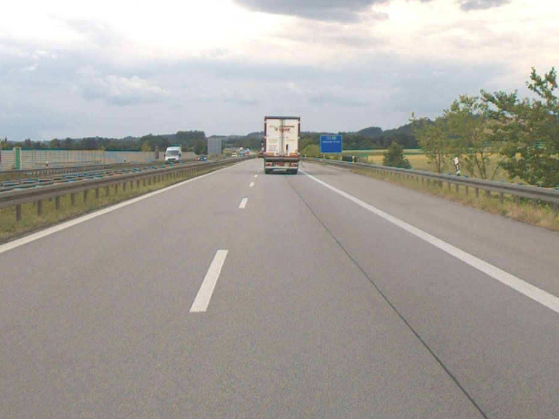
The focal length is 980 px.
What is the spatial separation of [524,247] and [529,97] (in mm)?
25327

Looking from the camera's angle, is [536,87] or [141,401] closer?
[141,401]

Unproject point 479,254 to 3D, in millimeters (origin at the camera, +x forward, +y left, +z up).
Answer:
(15050, -3067, -653)

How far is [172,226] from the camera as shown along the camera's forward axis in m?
19.9

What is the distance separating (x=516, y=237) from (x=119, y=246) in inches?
292

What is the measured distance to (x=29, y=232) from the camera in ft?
61.3

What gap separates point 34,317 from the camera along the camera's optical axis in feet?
29.6

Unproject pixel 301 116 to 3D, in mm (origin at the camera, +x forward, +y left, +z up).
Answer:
(69709, -1586, 6336)

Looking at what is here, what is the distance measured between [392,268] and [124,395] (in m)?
7.36

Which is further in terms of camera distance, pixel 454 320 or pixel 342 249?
pixel 342 249

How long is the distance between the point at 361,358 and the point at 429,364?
529 mm

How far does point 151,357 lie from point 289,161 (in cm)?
6258

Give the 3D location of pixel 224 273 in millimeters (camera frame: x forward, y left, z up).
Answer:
(12494, 696, -780)

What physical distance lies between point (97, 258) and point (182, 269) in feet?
6.01

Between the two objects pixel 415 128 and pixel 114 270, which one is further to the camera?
pixel 415 128

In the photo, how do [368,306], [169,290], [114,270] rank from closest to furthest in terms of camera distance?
1. [368,306]
2. [169,290]
3. [114,270]

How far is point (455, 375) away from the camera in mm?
6884

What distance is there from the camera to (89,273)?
40.4 feet

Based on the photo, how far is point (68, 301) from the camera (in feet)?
32.9

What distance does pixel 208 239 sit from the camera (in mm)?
17278

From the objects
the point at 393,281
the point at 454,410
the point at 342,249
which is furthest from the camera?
the point at 342,249

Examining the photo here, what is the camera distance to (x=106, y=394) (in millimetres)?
6231

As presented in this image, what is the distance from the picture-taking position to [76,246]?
15.9 meters
